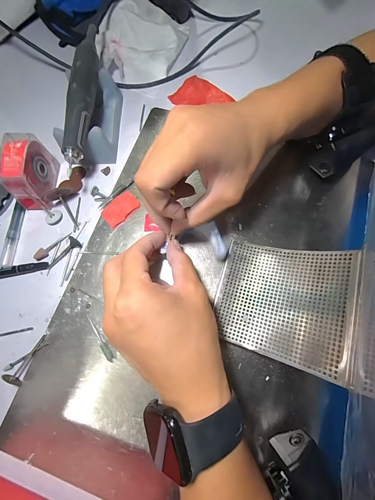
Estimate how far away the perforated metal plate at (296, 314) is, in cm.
19.1
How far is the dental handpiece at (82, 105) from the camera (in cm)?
24.0
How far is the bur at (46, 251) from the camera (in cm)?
23.6
